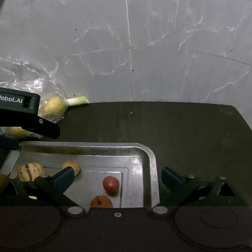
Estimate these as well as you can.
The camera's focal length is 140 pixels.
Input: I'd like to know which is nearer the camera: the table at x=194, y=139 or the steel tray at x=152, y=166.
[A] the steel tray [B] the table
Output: A
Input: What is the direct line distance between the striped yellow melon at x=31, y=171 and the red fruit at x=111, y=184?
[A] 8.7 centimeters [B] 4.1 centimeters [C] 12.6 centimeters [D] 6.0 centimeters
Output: C
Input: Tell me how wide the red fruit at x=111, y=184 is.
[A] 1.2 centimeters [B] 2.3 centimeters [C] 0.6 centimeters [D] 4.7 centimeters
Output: B
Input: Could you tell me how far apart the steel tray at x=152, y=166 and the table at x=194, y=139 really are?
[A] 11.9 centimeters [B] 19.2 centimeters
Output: A
